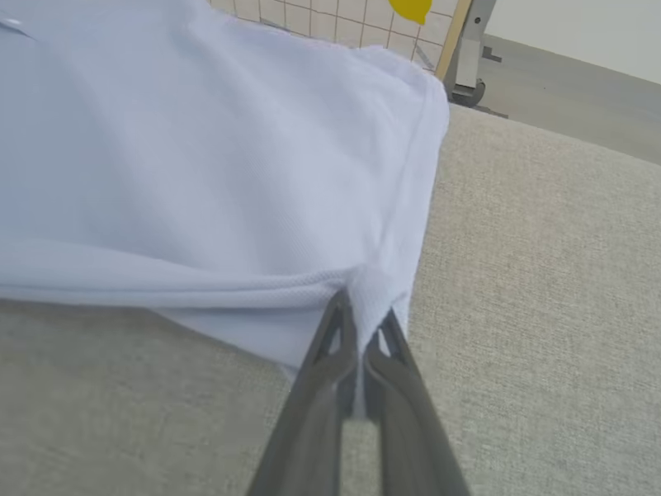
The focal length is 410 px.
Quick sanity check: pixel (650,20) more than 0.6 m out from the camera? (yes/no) Yes.
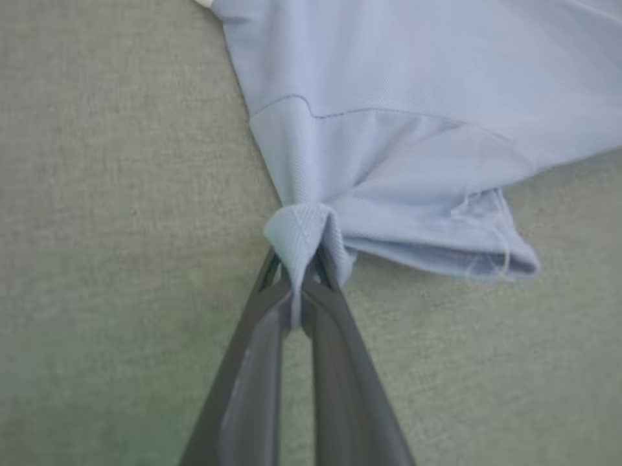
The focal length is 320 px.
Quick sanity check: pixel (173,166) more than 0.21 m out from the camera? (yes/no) No.
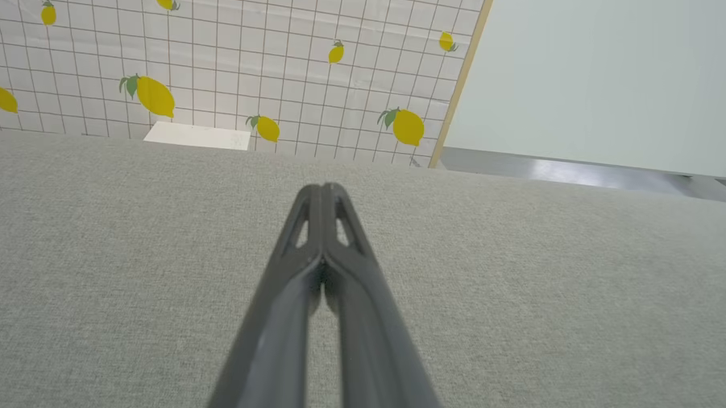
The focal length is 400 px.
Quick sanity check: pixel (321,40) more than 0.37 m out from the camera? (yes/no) Yes.
